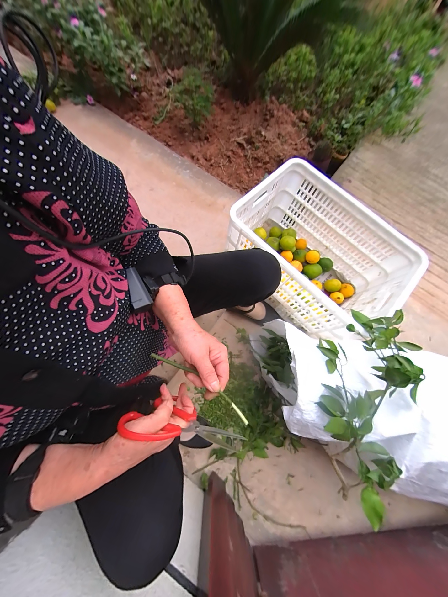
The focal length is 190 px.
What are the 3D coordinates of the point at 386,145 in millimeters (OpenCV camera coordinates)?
(1025, -965, 1225)

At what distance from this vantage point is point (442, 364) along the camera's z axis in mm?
642

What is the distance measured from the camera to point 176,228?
1.079 metres

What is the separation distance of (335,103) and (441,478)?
216.0 centimetres

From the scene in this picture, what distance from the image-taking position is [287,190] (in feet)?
2.472

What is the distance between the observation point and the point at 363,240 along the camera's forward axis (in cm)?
68.6

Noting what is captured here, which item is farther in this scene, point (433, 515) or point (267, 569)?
point (433, 515)

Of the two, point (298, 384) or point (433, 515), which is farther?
point (433, 515)

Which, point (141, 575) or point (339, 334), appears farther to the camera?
point (339, 334)

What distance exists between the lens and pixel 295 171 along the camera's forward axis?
26.73 inches

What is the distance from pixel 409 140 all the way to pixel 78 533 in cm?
227.2

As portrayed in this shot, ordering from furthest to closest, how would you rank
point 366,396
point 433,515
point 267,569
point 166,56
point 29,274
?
point 166,56 > point 433,515 > point 267,569 > point 366,396 > point 29,274

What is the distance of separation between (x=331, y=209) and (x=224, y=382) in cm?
70.6

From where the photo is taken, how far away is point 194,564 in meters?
0.406

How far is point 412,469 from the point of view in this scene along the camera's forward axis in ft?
1.510

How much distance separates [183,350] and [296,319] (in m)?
0.568

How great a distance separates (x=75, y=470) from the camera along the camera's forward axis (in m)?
0.232

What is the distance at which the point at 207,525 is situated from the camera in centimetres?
50.0

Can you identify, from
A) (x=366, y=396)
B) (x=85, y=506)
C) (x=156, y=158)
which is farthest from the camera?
(x=156, y=158)

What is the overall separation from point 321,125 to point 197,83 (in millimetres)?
804

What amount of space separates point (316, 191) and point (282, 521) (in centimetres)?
109.8

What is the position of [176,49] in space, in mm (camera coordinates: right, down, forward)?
(-357, -1872, 1457)

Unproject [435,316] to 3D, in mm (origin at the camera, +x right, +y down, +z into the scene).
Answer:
(954, 81, 875)
